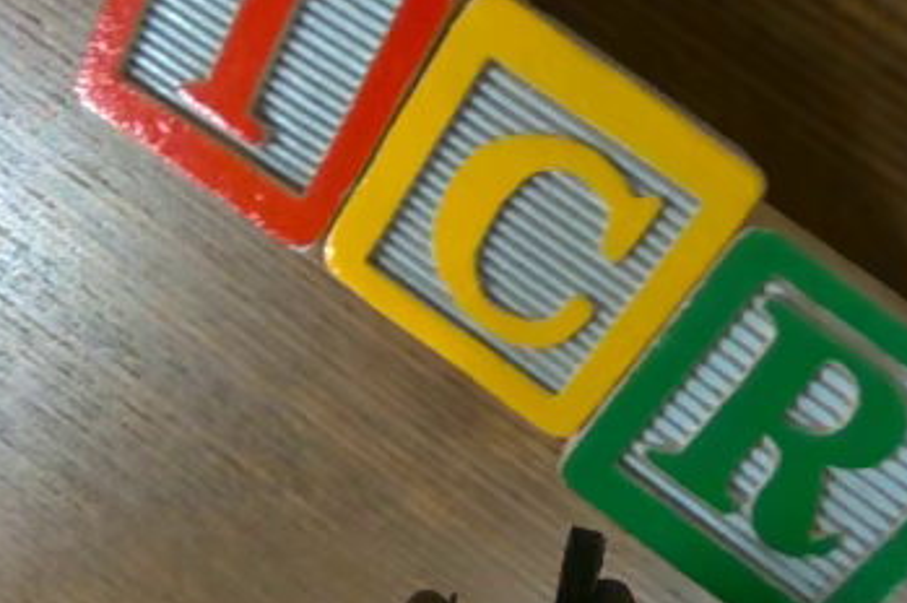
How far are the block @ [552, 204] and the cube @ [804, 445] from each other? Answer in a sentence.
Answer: The block @ [552, 204] and the cube @ [804, 445] sit about 3.0 centimetres from each other.
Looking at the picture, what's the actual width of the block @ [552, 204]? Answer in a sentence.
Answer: A gripper closing on the block @ [552, 204] needs an opening of about 2.9 centimetres.
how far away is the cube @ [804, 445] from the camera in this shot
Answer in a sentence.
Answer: The range from the camera to the cube @ [804, 445] is 7.2 centimetres.
